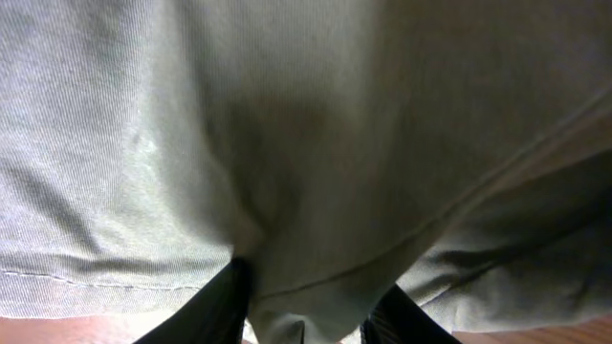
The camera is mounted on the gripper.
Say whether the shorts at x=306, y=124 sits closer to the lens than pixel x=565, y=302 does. Yes
